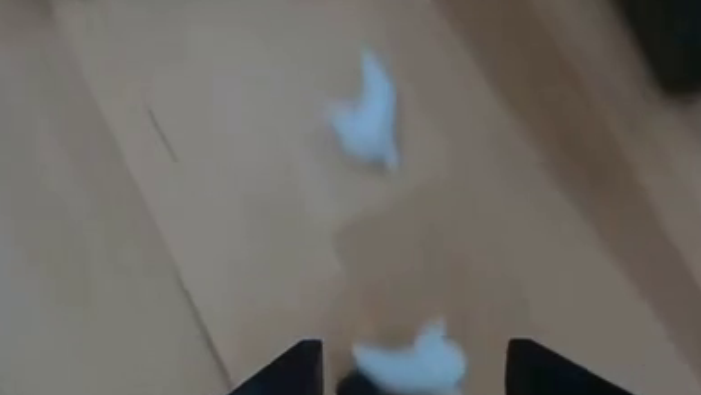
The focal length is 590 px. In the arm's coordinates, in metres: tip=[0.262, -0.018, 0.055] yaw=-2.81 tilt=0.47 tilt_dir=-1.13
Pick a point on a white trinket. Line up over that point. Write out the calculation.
White trinket: pixel (415, 365)
Where the gripper would land: (413, 344)
Offset right in the image ≈ 0.000 m
Offset up in the image ≈ -0.005 m
Image right, in the arm's axes = (cos(yaw), sin(yaw)) = (cos(-2.81), sin(-2.81)) = (-0.946, -0.326)
Image up, in the arm's axes = (-sin(yaw), cos(yaw)) = (0.326, -0.946)
Move = offset right × image right + offset up × image up = 0.000 × (-0.946, -0.326) + (-0.005) × (0.326, -0.946) = (-0.002, 0.005) m
Goal = tip + move = (0.262, -0.018) + (-0.002, 0.005) = (0.260, -0.013) m
Length of the move = √((-0.002)² + 0.005²) = 0.005 m
Already lined up (within 0.02 m)? 0.005 < 0.02, so yes
